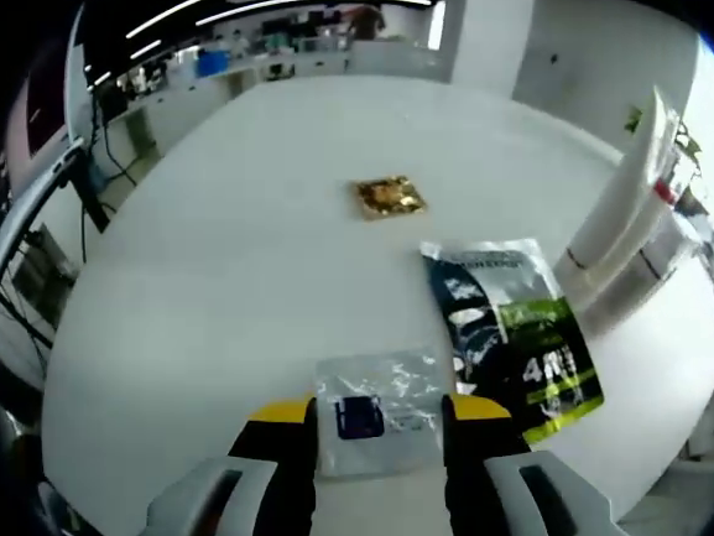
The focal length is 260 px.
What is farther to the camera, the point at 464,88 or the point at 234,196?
the point at 464,88

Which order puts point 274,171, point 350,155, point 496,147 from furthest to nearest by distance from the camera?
point 496,147
point 350,155
point 274,171

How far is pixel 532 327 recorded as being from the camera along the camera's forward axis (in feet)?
0.490

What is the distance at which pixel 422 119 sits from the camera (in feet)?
1.358

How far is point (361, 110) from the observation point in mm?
436

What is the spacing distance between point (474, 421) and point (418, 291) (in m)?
0.108

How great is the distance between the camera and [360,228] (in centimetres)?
21.4

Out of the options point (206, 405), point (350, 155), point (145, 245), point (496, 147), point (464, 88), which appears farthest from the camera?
point (464, 88)

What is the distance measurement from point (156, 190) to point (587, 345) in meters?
0.518

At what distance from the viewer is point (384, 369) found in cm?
14.0

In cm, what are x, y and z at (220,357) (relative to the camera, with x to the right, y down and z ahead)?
(-8.6, 5.4, 14.2)

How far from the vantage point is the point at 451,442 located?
7.3 centimetres

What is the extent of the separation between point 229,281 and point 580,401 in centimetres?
27.0

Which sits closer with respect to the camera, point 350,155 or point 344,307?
point 344,307

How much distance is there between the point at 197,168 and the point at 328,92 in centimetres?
42.3

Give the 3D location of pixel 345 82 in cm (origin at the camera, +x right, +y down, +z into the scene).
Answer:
(-4.1, -57.1, 65.9)

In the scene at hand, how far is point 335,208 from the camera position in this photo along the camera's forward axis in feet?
0.759

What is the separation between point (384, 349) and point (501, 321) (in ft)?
0.269

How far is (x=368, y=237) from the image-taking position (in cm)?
20.8

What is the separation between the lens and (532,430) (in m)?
0.108

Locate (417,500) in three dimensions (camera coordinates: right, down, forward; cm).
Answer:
(2.9, 11.7, 9.1)

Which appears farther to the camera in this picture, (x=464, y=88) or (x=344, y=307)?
(x=464, y=88)

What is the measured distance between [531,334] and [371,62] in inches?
44.82
